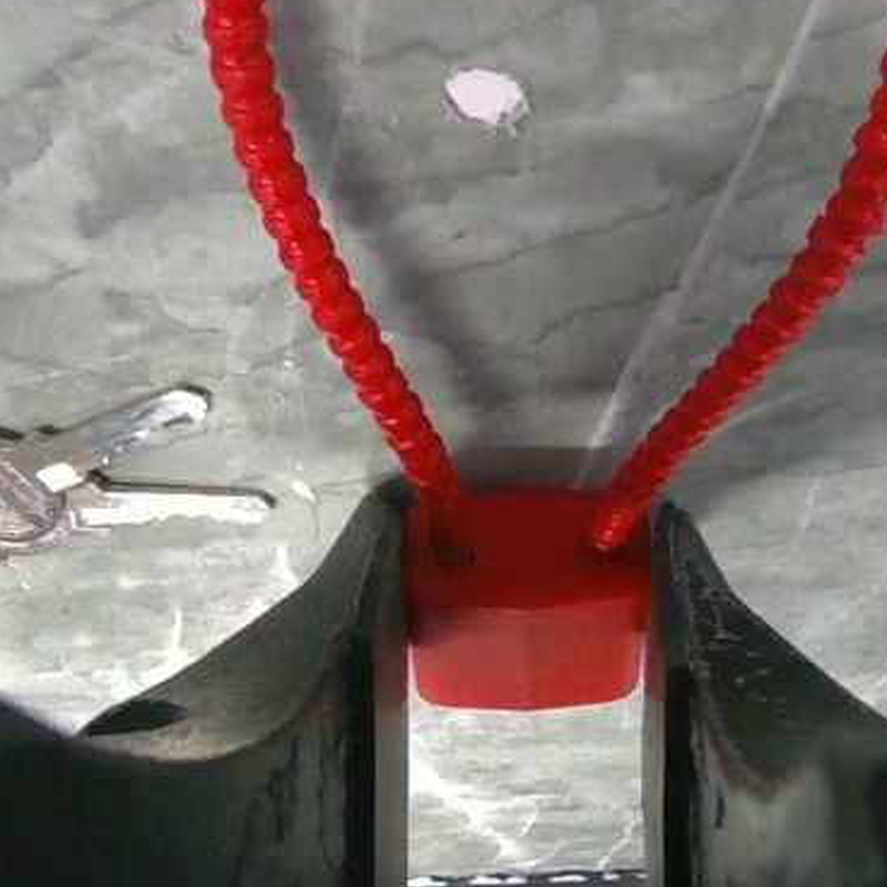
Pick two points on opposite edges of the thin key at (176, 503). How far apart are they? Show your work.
Real size ≈ 2.9 cm
Edges: (68, 503), (273, 503)
Size in pixels = 273 - 68 = 205 px
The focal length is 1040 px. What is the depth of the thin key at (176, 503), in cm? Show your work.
Depth = focal length · real size / size in pixels = 1040 · 2.9 / 205 = 14.7 cm
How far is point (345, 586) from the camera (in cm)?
11.8
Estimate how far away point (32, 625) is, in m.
0.17
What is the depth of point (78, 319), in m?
0.12
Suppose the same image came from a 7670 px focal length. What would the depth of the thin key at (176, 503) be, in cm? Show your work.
Depth = focal length · real size / size in pixels = 7670 · 2.9 / 205 = 108.5 cm
